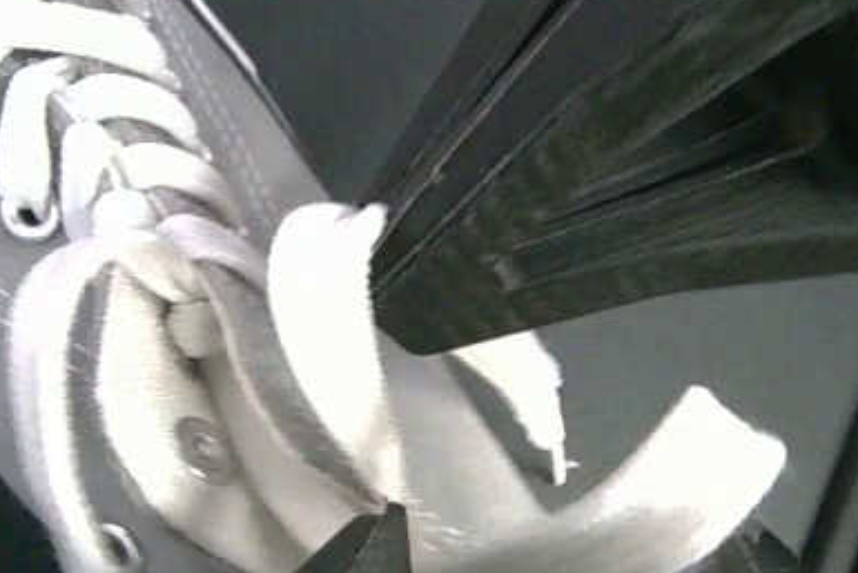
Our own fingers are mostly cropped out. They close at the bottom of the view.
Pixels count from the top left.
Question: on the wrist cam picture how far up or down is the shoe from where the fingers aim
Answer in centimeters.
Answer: Up by 2.5 cm

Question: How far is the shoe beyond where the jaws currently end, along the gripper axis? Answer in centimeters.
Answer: ~2.5 cm

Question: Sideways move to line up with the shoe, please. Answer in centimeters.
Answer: Left by 5.7 cm

